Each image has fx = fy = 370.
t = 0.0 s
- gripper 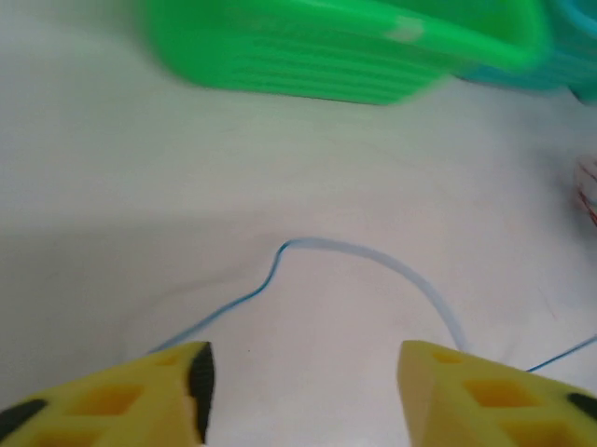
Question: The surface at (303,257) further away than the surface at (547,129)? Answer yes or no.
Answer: no

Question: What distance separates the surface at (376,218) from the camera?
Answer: 239 millimetres

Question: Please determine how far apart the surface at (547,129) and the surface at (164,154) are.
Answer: 431 millimetres

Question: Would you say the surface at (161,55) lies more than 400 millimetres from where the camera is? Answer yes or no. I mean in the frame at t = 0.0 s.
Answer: no

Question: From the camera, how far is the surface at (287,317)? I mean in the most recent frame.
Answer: 185 millimetres

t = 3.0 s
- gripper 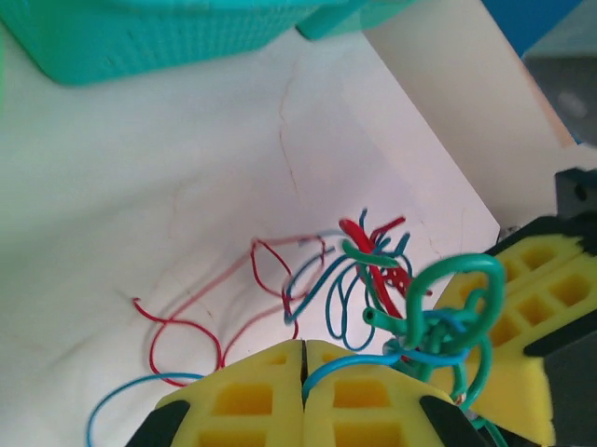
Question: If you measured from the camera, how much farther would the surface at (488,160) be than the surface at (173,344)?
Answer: 378 millimetres

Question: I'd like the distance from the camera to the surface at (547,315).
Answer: 107 millimetres

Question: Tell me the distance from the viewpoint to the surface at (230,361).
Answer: 206 millimetres

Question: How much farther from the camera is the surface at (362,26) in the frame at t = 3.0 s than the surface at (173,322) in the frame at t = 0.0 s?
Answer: 316 millimetres

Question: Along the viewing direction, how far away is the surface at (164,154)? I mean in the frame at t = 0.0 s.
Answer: 183 millimetres

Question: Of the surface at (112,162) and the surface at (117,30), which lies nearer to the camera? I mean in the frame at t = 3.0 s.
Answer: the surface at (117,30)

